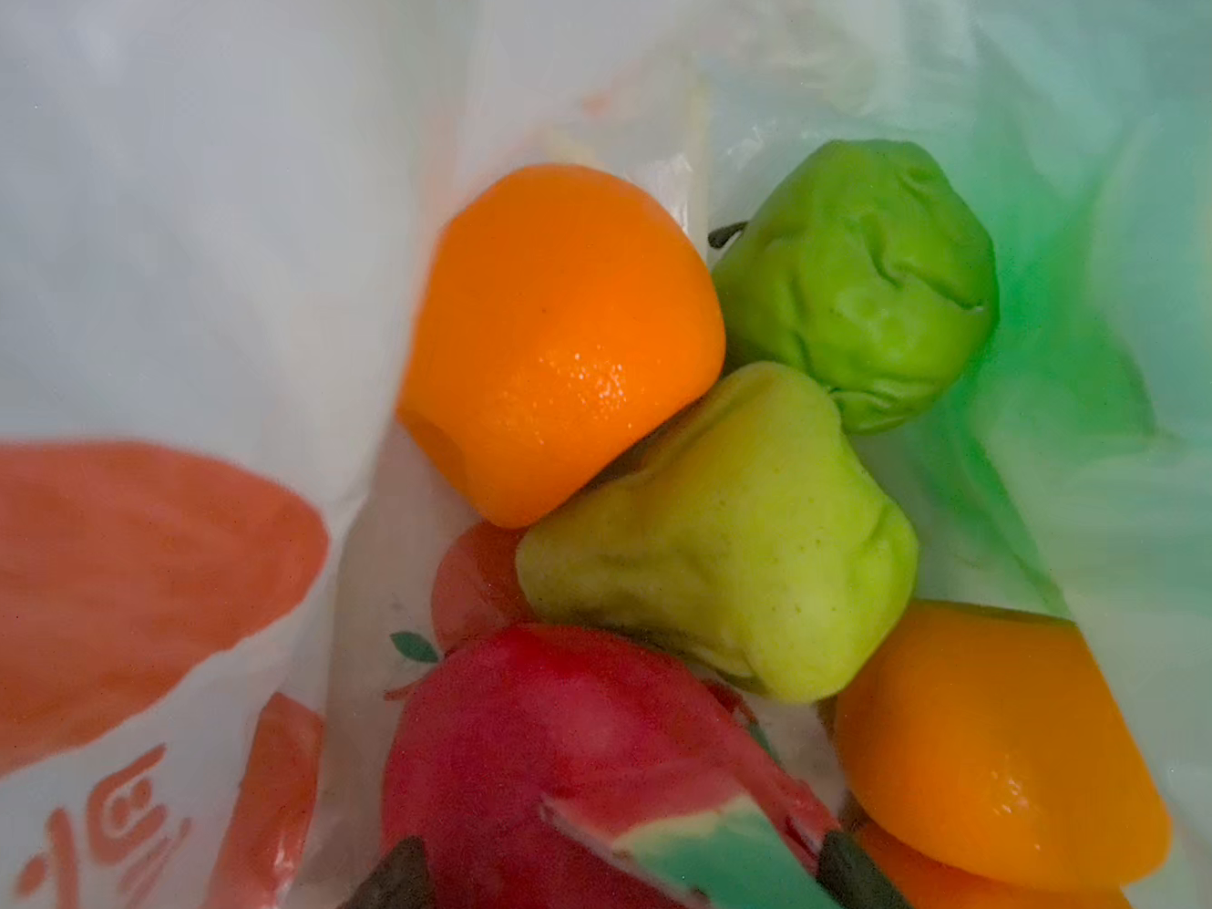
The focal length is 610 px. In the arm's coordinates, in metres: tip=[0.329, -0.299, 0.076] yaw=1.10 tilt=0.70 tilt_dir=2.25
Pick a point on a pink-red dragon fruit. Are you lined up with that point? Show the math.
Pink-red dragon fruit: at (552, 766)
Spot straight below the gripper: (611, 866)
Offset right in the picture ≈ -0.010 m
Offset up in the picture ≈ 0.016 m
Picture right, in the arm's axes = (cos(yaw), sin(yaw)) = (cos(1.10), sin(1.10)) = (0.454, 0.891)
Picture up, in the arm's axes = (-sin(yaw), cos(yaw)) = (-0.891, 0.454)
Move = offset right × picture right + offset up × picture up = -0.010 × (0.454, 0.891) + 0.016 × (-0.891, 0.454) = (-0.019, -0.002) m
Target = tip + move = (0.329, -0.299) + (-0.019, -0.002) = (0.310, -0.301) m
Distance to move = √((-0.019)² + (-0.002)²) = 0.019 m
Lined up (within 0.02 m)? 0.019 < 0.02, so yes
